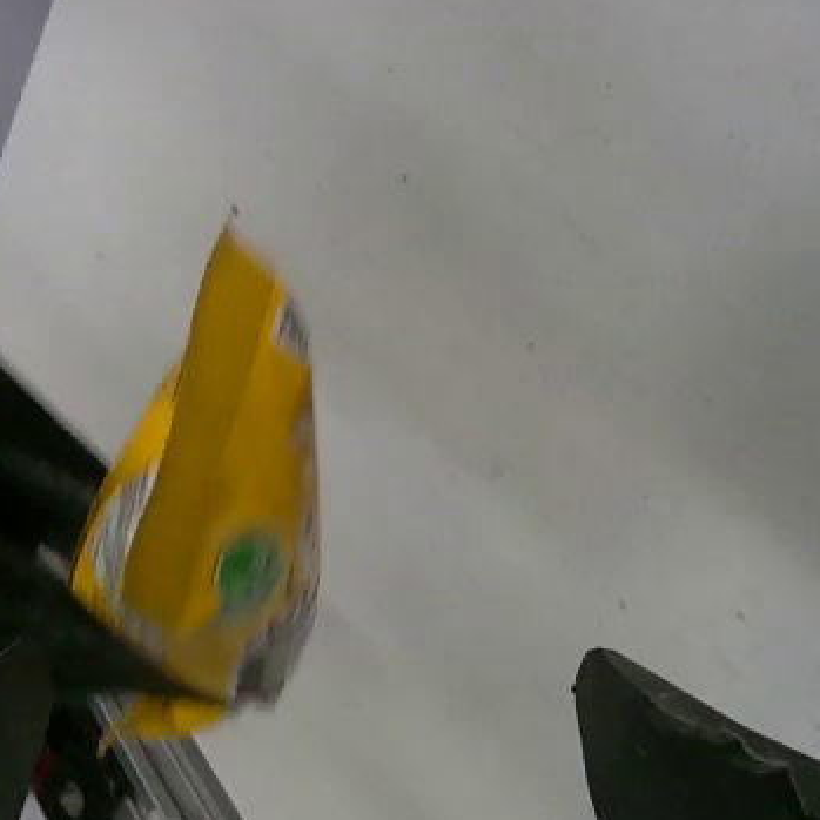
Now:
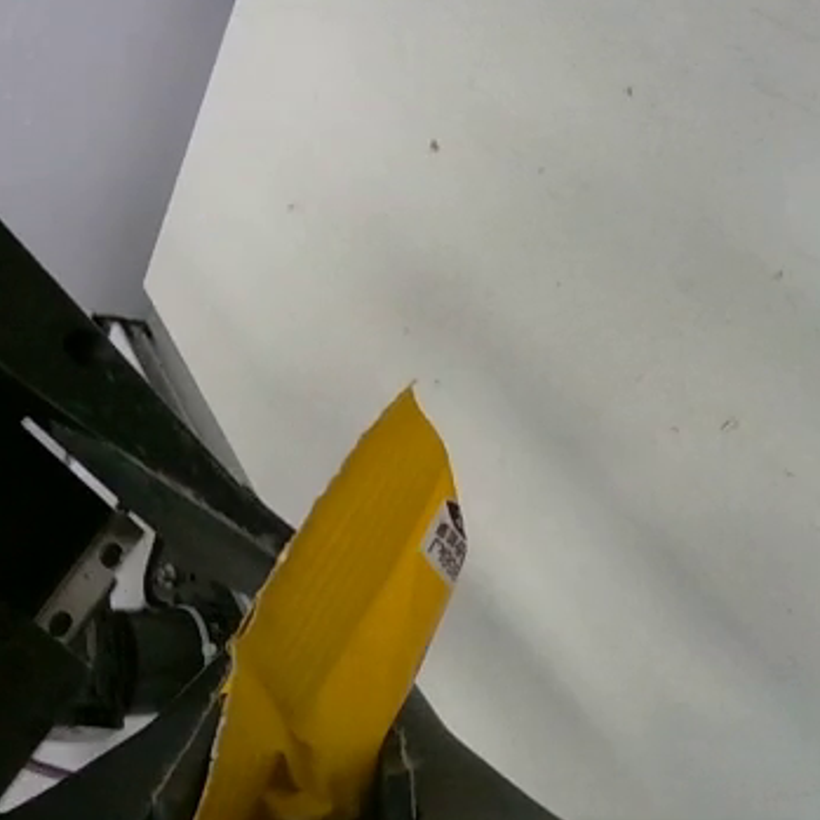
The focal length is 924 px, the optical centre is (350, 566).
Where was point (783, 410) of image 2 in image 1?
[536, 463]
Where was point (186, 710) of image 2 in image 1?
on the gripper
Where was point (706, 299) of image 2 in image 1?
[471, 367]
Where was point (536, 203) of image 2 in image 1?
[326, 273]
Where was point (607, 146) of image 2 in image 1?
[385, 228]
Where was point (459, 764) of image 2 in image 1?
on the gripper
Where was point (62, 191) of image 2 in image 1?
out of view
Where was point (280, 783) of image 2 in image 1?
moved
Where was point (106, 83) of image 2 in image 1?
out of view
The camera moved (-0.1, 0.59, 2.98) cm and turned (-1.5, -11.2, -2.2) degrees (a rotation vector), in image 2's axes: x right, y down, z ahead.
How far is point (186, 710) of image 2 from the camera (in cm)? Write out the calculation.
Match in image 1: it moves with the camera, so can't triangulate
Estimated depth ≈ 11.1 cm
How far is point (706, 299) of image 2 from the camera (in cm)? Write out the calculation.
Match in image 1: (471, 367)
Lens distortion: small
Corrected for the turn = (471, 367) rotated by (1.5, 11.2, 2.2) degrees = (672, 340)
Disparity in y = 340 - 299 = 41 px
Pixels from centre = 340 - 566 = -226 px
Depth = (focal length * move down - pixels from centre * move ahead) / disparity = (924 * 0.59 - (-226) * 2.98) / 41 = (545.16 - (-673.48)) / 41 = 1218.64 / 41 = 29.7 cm
